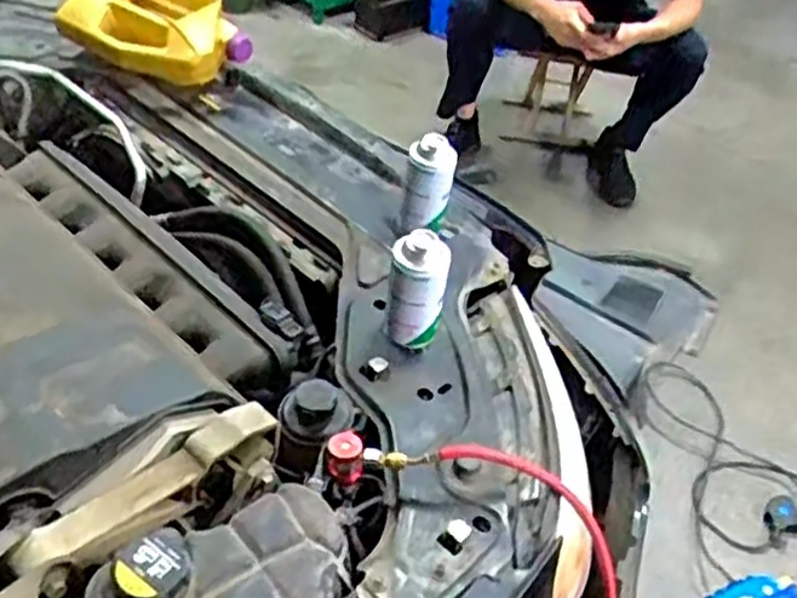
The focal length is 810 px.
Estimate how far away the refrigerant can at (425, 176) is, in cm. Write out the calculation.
Opposite edges: (436, 132), (422, 228)
Real span ≈ 13.3 cm
Apparent span = √((436 - 422)² + (228 - 132)²) = 97 px
Distance from the camera = focal length × real span / apparent span = 810 × 13.3 / 97 = 111.1 cm
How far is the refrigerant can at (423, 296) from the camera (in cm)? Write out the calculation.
Opposite edges: (425, 228), (410, 349)
Real span ≈ 13.9 cm
Apparent span = √((425 - 410)² + (349 - 228)²) = 122 px
Distance from the camera = focal length × real span / apparent span = 810 × 13.9 / 122 = 92.3 cm
